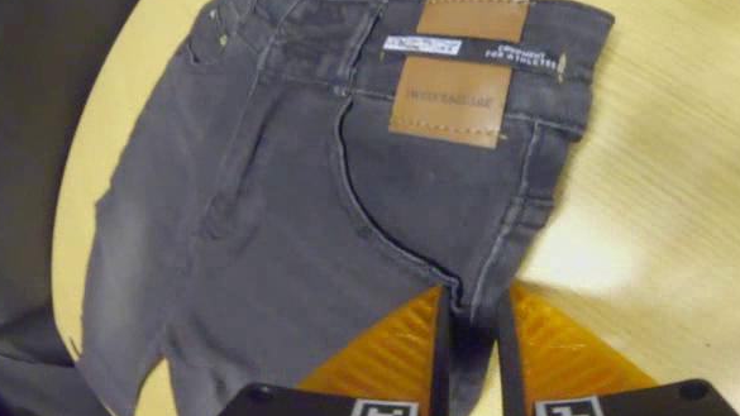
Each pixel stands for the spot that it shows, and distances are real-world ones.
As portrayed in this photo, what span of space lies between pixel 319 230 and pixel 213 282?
10.4 cm

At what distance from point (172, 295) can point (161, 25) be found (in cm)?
35.4

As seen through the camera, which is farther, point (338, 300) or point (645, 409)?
point (338, 300)

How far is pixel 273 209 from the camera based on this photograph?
0.226m

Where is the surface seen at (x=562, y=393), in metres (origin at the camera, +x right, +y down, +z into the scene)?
(0.040, 0.052, 0.079)

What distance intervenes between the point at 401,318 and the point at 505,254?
0.051 meters

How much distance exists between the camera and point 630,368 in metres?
0.082

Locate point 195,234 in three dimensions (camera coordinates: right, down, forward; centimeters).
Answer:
(-12.4, 2.7, 27.2)

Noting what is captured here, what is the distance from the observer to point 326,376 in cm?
9.9

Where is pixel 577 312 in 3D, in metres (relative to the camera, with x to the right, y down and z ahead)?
(0.078, 0.051, 0.144)

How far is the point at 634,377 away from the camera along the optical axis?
7.8 centimetres

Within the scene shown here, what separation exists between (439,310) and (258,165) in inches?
5.92

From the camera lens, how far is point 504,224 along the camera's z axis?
0.497 ft

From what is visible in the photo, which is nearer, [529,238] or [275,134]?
[529,238]

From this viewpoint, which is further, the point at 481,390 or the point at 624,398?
the point at 481,390

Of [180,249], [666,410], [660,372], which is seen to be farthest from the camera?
[180,249]

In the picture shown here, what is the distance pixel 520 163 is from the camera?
14.8 cm

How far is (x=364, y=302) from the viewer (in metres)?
0.186

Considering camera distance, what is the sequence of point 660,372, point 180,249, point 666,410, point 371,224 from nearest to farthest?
point 666,410
point 660,372
point 371,224
point 180,249

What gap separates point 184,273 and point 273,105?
16.1cm

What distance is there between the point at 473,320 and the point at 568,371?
0.214 ft

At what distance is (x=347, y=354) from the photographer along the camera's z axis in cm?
11.0

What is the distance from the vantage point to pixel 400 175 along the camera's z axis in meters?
0.182
